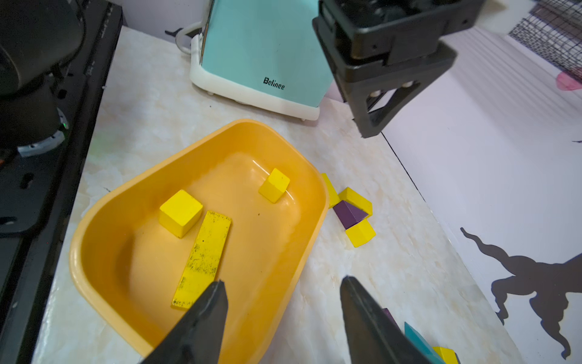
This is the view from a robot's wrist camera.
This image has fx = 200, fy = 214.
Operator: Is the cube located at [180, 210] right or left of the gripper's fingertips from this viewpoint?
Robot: Left
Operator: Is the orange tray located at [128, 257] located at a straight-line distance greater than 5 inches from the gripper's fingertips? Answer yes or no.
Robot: Yes
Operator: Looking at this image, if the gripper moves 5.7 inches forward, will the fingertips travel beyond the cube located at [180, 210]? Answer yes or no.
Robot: Yes
